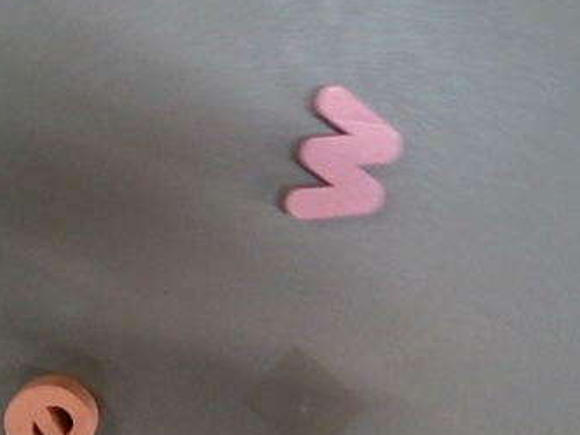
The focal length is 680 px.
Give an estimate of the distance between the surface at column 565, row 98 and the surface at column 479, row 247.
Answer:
4.7 cm
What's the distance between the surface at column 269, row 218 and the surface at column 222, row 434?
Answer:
6.7 cm
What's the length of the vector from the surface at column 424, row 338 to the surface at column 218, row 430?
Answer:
6.7 cm
